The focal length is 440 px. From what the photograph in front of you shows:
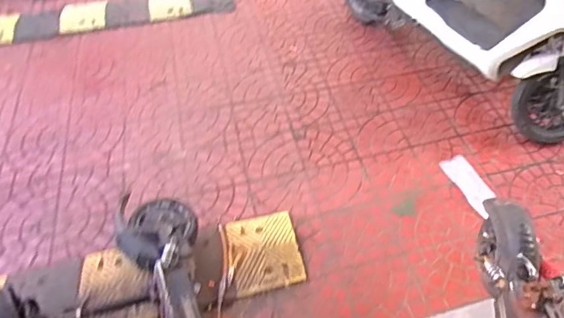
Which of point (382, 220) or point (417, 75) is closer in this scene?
point (382, 220)

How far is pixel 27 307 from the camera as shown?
1.336 meters

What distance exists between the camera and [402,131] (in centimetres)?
199.2

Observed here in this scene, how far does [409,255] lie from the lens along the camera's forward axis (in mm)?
1582

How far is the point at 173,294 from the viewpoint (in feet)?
4.465

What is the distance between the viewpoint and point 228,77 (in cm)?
232.9

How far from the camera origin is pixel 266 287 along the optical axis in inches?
61.04

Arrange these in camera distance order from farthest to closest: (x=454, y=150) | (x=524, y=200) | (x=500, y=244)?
(x=454, y=150) > (x=524, y=200) > (x=500, y=244)

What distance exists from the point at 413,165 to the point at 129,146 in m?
1.263

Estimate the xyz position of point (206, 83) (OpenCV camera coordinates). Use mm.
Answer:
(-375, -389, 2326)

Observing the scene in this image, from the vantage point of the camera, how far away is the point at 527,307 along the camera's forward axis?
3.229 ft

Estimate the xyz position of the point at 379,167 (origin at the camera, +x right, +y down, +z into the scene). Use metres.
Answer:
(0.427, 0.038, 1.882)

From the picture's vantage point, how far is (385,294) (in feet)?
4.935

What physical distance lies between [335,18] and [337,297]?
5.753 feet

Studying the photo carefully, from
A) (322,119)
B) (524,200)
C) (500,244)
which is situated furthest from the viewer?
(322,119)

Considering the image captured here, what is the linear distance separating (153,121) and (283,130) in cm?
61.0

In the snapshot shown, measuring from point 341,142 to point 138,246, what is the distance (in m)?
0.961

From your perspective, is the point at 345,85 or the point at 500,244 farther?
the point at 345,85

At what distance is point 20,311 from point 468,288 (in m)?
1.377

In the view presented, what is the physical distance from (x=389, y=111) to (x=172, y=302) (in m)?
1.291

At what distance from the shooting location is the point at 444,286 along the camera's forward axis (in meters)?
1.499

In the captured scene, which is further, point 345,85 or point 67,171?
point 345,85

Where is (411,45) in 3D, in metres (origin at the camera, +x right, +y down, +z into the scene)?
(0.745, -0.649, 2.457)
